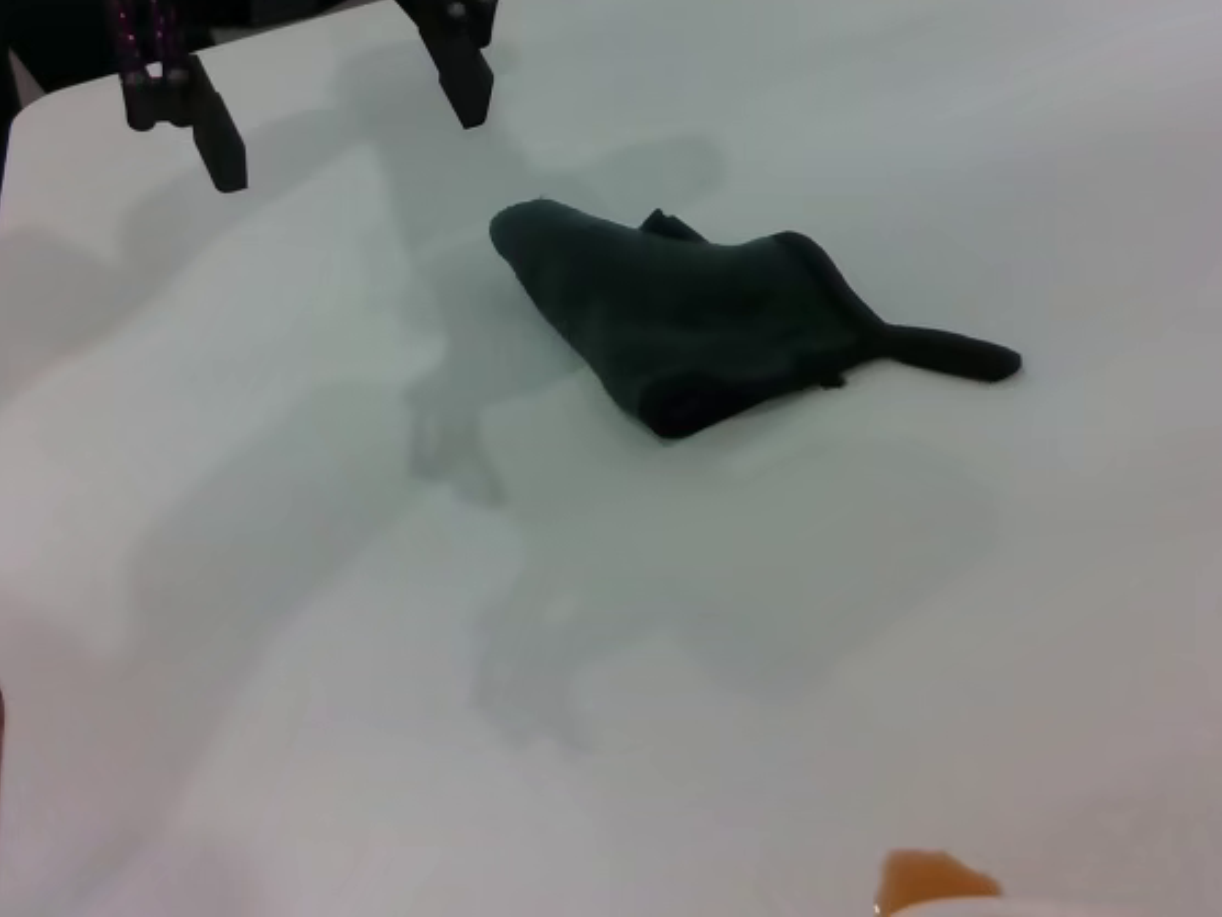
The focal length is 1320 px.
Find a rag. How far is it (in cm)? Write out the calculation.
Position in the image: (703, 314)
Opposite edges: (537, 305), (1000, 380)
Size in pixels = √((1000 − 537)² + (380 − 305)²) = 469 px
Real size ≈ 15.9 cm
Depth = focal length × real size / size in pixels = 1320 × 15.9 / 469 = 44.8 cm
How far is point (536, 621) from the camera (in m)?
0.38
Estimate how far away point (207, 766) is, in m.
0.36
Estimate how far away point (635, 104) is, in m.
0.59
